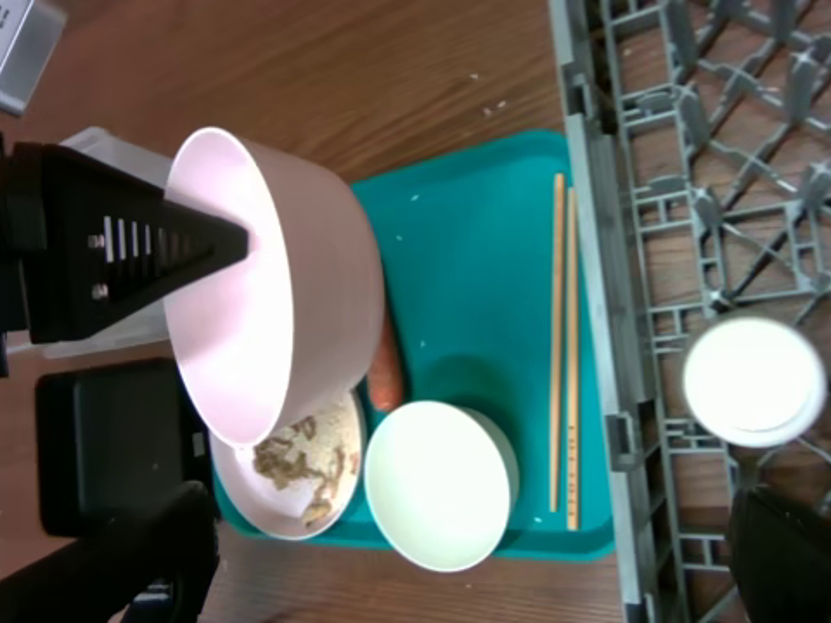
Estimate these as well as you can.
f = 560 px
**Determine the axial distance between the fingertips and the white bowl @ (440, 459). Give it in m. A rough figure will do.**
Approximately 0.25 metres.

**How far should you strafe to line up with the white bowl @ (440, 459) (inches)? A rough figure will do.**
About 1 inch left.

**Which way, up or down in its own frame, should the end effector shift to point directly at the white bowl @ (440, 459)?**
It's down in the gripper's frame.

